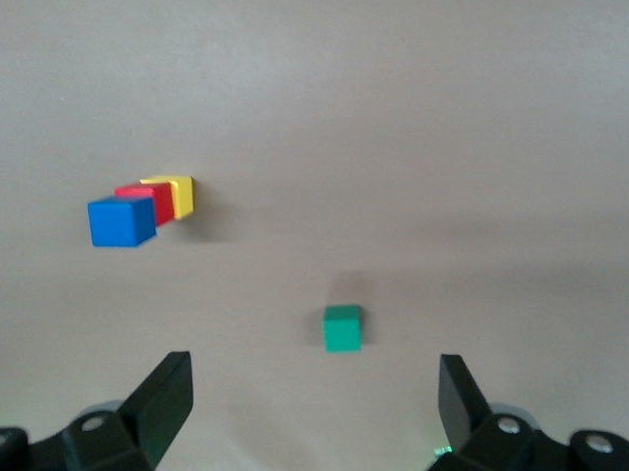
1. If I want the jaws centered on the red block at pixel (158, 191) vertically in the wrist view, how far up or down do I go, in millimetres? Tell me briefly.
It's 45mm up.
2. If we only count the gripper's forward direction, how far is the green cube at pixel (341, 319) from the fingertips, in millimetres? Tell me briefly.
That'd be 401mm.
3. Give the end-effector-frame move to the blue block at pixel (122, 221), all three parts. Give it in millimetres. Tell me briefly.
227mm to the left, 17mm up and 287mm forward to reach the blue block at pixel (122, 221).
4. What is the depth gap between the gripper fingertips and the red block at pixel (158, 191), along the approach direction only, in millimetres? Tell me briefly.
345mm forward.
